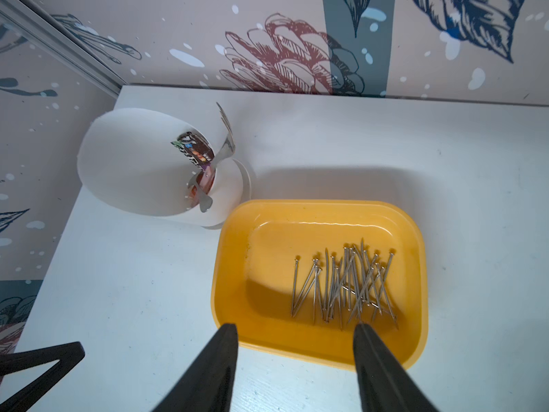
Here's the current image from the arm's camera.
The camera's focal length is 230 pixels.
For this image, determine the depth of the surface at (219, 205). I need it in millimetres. 313 mm.
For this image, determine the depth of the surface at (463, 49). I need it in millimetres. 264 mm.
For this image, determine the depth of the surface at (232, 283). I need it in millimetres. 330 mm.
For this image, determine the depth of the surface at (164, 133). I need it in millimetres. 301 mm.
